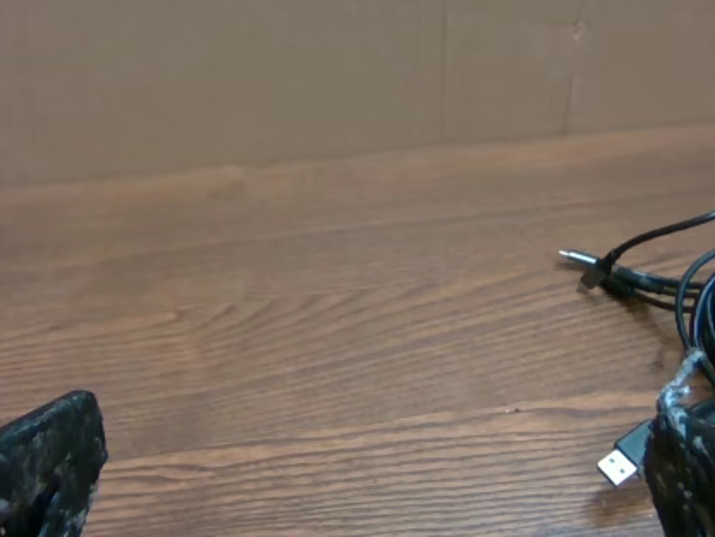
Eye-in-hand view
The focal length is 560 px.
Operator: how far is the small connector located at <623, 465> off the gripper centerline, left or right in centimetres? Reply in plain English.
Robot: 10.5 centimetres to the right, more or less.
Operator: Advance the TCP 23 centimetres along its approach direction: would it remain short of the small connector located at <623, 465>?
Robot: no
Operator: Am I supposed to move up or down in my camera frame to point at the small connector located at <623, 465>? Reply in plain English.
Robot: Go down.
